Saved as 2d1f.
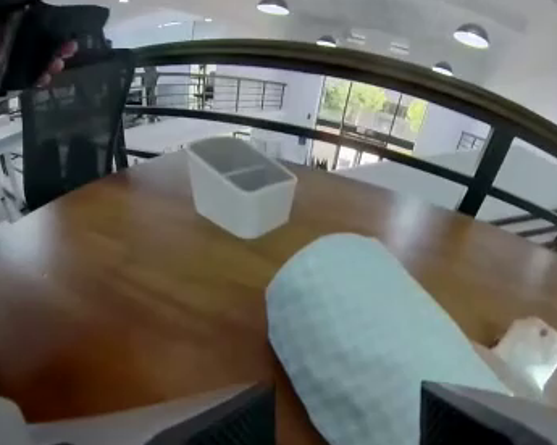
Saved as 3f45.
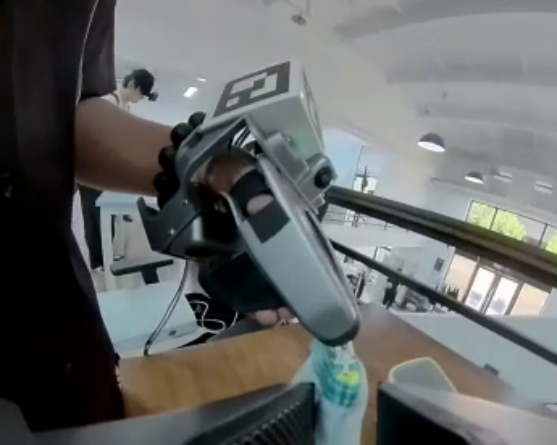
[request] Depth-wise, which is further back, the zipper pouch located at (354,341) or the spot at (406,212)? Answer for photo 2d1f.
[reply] spot at (406,212)
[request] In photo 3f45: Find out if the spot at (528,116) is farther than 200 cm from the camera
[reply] yes
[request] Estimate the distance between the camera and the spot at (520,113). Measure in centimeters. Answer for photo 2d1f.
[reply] 38.4
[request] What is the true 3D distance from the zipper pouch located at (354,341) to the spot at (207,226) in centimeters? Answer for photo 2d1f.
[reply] 24.4
